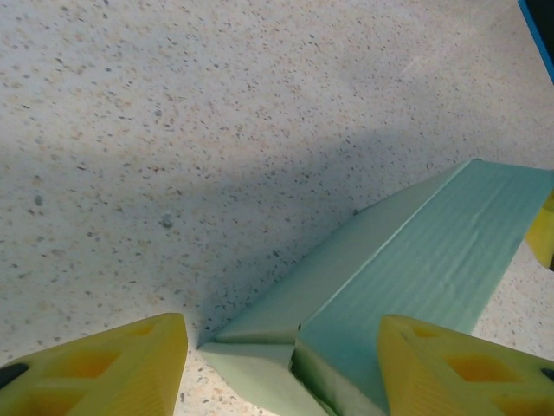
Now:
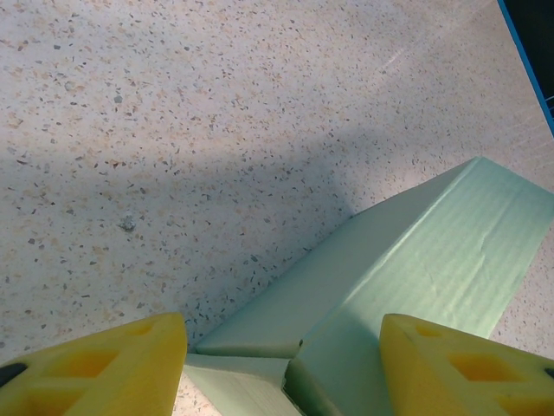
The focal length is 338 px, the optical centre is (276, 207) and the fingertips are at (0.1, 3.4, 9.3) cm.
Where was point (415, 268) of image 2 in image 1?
[406, 254]
